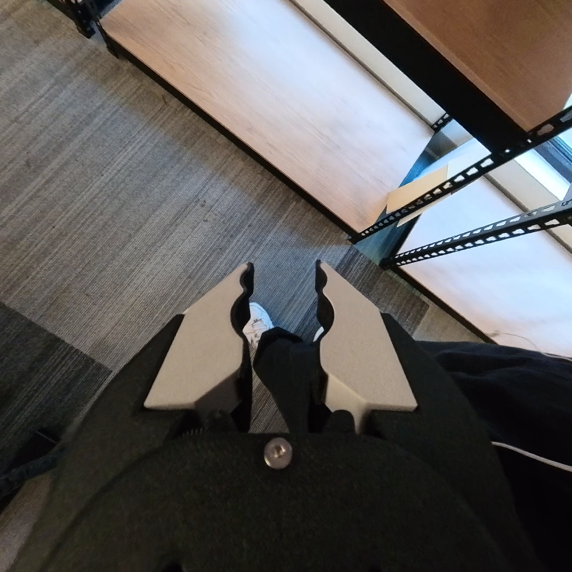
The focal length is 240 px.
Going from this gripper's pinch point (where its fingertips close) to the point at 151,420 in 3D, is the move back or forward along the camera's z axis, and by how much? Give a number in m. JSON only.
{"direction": "back", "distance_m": 0.093}

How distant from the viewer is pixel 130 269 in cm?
87.3

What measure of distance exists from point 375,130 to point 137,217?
1.010m

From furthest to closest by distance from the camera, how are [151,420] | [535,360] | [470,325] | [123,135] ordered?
[470,325] > [123,135] > [535,360] > [151,420]

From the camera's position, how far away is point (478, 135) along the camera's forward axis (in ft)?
1.438

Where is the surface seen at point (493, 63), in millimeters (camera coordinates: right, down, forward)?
(333, -357, 386)

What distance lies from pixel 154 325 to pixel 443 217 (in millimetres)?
1246

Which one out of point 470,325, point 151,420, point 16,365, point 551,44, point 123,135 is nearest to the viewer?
point 151,420

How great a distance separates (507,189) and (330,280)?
1.450 m

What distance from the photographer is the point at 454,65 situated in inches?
15.00

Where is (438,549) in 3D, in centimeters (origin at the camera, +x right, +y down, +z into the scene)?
(2.4, 4.2, 3.9)

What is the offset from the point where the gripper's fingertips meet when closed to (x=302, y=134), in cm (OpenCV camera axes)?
(6.4, -57.6, 78.5)

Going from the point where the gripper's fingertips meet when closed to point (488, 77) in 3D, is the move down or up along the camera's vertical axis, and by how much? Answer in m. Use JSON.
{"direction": "up", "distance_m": 0.317}

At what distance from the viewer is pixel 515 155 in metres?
0.432

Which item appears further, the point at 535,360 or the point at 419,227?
the point at 419,227

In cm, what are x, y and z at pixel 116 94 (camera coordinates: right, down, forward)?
(-64.3, -72.6, 90.9)

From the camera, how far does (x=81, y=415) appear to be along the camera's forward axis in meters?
0.811

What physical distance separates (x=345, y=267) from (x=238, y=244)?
0.456m

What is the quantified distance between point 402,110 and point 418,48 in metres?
0.794

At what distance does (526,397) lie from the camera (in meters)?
0.229

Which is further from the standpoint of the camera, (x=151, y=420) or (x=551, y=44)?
(x=551, y=44)

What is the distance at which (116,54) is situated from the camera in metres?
0.914

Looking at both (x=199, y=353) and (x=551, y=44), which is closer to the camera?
(x=199, y=353)

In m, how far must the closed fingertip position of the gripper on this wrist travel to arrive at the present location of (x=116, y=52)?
1.314

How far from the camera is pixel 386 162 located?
39.32 inches

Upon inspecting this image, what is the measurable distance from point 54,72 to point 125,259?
73.1 cm

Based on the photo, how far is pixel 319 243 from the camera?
101.7cm
